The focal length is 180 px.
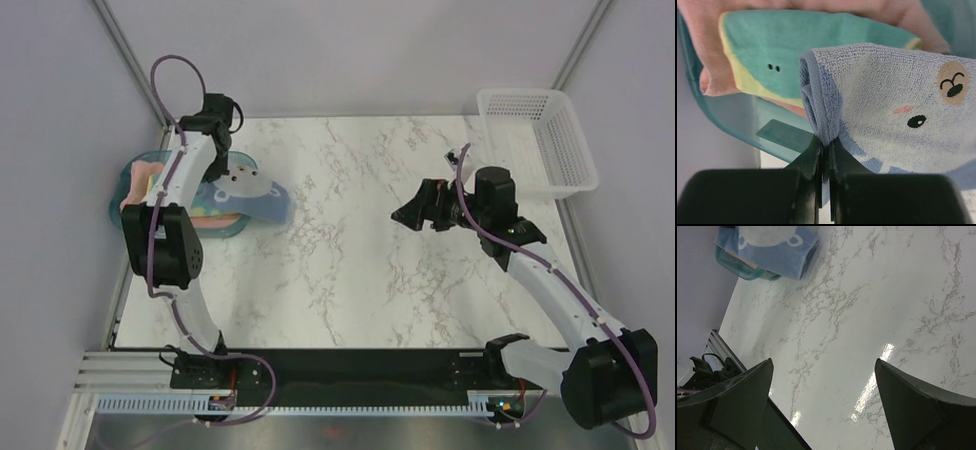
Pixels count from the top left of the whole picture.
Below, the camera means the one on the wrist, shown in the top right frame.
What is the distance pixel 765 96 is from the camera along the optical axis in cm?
28.0

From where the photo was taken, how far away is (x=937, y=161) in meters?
0.17

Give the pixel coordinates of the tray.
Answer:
(738, 123)

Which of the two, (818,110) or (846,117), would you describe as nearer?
(818,110)

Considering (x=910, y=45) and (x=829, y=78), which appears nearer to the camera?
(x=829, y=78)

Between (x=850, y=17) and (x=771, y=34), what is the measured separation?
0.322ft

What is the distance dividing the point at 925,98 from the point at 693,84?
1.087ft

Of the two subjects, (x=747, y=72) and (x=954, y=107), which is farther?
(x=747, y=72)

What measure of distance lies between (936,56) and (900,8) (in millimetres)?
79

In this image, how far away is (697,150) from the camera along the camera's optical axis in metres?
0.34

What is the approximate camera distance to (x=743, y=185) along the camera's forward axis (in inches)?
1.31

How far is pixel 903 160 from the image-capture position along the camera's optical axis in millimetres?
162

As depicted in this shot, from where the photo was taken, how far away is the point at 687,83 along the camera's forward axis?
0.29m

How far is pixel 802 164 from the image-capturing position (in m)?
0.08

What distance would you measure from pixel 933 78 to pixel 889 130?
0.161 feet

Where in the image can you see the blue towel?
[897, 107]

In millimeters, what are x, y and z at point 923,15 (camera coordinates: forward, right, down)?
(168, 87, -91)

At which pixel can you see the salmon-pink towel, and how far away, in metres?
[710, 42], 0.234 metres

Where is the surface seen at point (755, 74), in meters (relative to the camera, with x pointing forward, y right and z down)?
(0.262, -0.105, -0.056)

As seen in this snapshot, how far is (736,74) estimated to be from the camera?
0.27 metres
